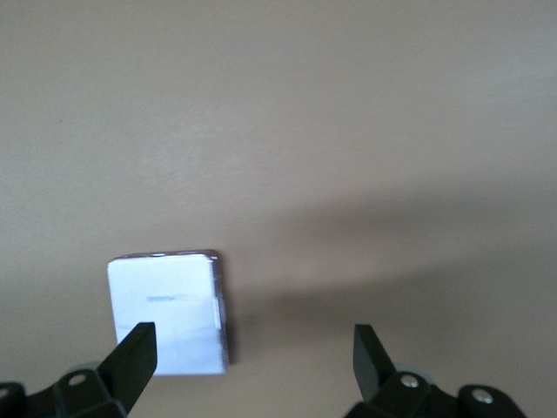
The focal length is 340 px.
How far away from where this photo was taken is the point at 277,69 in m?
0.23

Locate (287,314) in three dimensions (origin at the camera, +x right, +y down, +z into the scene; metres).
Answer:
(0.005, 0.074, 0.240)

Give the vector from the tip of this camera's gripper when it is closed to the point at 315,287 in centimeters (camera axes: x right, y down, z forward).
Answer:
(3.5, -0.5, 7.3)

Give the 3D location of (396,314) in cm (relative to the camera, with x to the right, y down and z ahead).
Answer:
(8.1, 7.3, 23.5)

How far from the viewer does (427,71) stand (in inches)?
8.75

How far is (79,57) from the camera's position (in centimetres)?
23.5

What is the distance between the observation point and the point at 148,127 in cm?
23.6

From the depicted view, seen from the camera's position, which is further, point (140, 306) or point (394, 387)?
point (140, 306)

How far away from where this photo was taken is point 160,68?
23.2 centimetres

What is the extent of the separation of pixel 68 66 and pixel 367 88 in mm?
210

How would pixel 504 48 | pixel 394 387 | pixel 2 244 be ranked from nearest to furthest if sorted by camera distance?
pixel 394 387 → pixel 504 48 → pixel 2 244

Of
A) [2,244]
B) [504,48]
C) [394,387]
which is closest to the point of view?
[394,387]

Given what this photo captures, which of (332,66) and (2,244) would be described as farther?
(2,244)

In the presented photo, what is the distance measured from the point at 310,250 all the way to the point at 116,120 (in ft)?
0.54

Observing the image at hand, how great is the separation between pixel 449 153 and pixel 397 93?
0.176 ft

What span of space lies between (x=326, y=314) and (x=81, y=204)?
0.636ft

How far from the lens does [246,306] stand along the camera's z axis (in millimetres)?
241

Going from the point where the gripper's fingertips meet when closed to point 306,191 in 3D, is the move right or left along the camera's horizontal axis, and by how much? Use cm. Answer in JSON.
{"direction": "right", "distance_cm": 2.9}

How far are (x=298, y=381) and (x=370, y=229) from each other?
12.2 cm

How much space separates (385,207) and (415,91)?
0.261 feet

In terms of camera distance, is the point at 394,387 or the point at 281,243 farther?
the point at 281,243

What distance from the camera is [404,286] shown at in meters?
0.23

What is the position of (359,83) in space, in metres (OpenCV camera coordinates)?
(0.053, -0.085, 0.225)

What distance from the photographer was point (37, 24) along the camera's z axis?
23.5cm

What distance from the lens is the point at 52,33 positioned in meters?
0.23

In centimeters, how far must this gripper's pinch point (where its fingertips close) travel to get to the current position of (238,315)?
8.2

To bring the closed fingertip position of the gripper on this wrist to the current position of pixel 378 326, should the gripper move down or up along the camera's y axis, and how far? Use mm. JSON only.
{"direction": "down", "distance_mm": 23}
